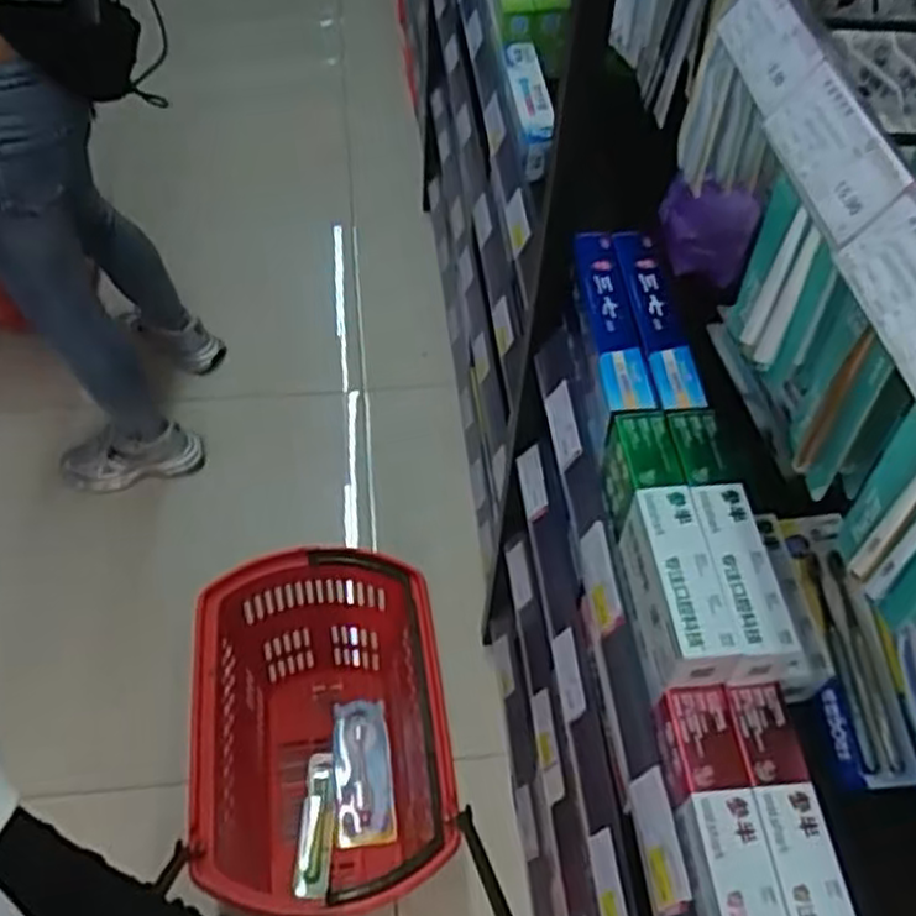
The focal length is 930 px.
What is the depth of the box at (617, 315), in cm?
87.2
